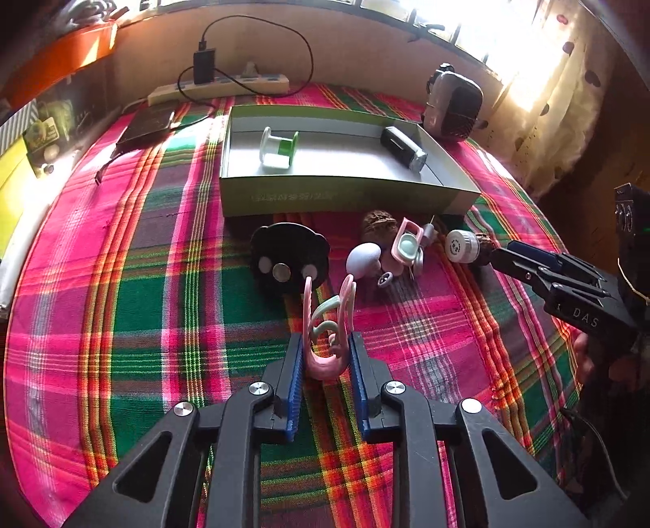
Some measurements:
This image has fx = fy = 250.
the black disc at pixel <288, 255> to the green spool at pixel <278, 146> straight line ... 118 millimeters
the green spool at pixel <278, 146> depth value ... 195 millimeters
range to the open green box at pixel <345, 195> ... 181 millimeters
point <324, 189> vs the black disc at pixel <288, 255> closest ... the black disc at pixel <288, 255>
